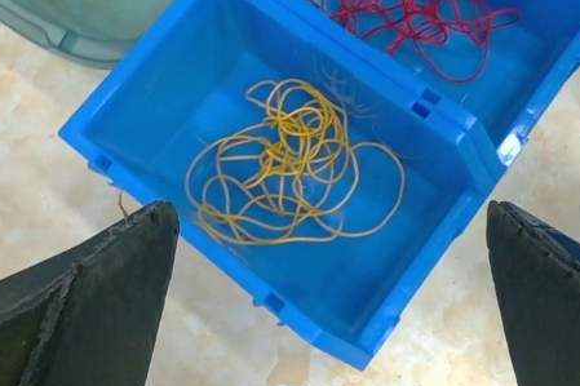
Do you know how wide the blue bin at (337, 285) is? Measure in millimeters.
155
What's the span of the blue bin at (337, 285) along its longest direction? Measure in millimeters.
240
